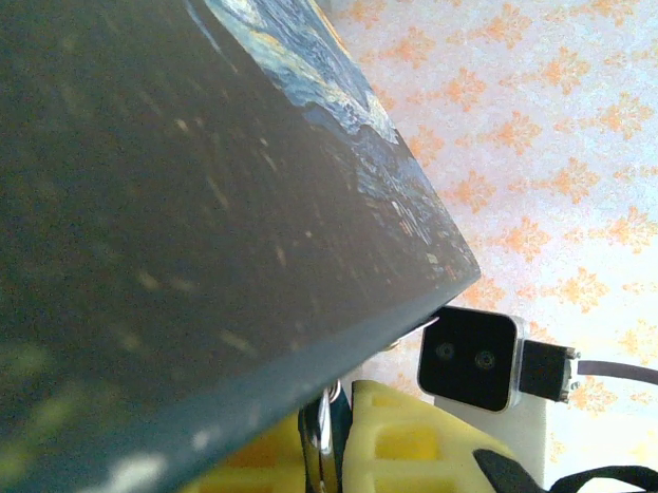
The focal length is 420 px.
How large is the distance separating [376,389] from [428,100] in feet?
1.883

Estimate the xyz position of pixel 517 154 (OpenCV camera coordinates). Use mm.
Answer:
(252, -123, 559)

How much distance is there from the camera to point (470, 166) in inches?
22.72

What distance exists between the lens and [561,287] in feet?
1.805

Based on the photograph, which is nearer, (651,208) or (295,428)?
(295,428)

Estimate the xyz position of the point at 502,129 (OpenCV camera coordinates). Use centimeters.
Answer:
(23.4, -15.8, 56.3)

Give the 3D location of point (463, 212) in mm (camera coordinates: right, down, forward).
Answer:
(187, -47, 583)

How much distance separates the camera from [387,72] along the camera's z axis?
0.605 meters

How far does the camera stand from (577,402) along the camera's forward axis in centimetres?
55.0

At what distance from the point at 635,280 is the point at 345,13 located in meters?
0.540

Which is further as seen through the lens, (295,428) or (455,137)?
(455,137)

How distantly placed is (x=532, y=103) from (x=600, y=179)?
0.130 m

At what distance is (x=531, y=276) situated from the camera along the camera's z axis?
56.0 centimetres

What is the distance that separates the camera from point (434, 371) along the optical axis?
0.627 feet

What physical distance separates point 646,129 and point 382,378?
476 mm

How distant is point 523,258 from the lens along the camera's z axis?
0.562m

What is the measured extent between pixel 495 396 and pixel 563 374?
2.9 cm

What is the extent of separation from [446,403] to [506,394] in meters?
0.029

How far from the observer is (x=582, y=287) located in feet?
1.780

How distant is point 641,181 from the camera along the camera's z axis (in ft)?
1.701

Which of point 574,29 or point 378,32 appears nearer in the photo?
point 574,29
